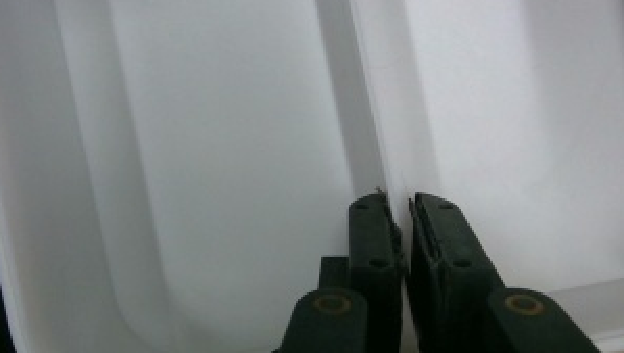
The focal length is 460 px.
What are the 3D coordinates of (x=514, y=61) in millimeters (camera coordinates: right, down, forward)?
(45, -25, 97)

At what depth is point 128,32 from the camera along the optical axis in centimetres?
10.9

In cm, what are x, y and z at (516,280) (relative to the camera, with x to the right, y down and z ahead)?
(4.5, 2.3, 9.4)

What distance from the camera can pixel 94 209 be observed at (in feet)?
0.364

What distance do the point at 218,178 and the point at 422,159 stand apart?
0.046 metres

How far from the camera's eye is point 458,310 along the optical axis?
2.77 inches

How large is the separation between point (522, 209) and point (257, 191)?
0.194ft

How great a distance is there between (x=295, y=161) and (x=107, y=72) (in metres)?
0.048

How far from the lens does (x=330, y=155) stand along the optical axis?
10.1 cm

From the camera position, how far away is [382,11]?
0.328ft

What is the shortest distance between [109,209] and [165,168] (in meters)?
0.017

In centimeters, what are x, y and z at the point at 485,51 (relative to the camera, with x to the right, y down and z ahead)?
(3.8, -2.8, 9.8)

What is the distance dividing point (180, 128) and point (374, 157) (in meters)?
0.045

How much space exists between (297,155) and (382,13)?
0.036 meters

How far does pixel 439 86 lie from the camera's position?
3.90 inches

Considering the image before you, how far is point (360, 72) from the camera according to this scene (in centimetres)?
9.9

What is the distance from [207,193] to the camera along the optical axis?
0.349 ft

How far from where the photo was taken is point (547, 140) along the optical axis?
95 mm
